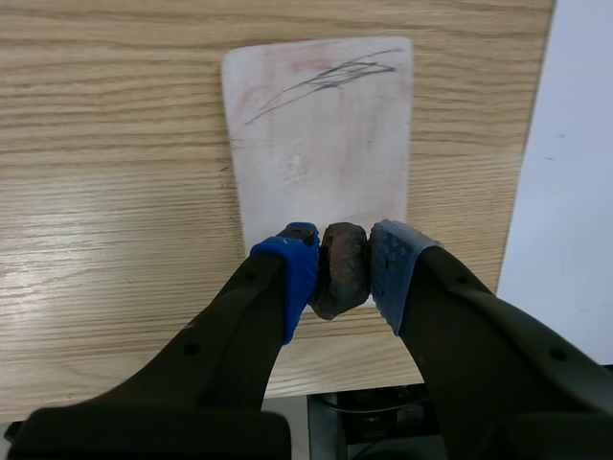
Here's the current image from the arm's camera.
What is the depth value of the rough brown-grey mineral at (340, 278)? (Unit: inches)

5.0

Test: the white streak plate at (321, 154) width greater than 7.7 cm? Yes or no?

no

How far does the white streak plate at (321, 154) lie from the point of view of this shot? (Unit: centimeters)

12.1

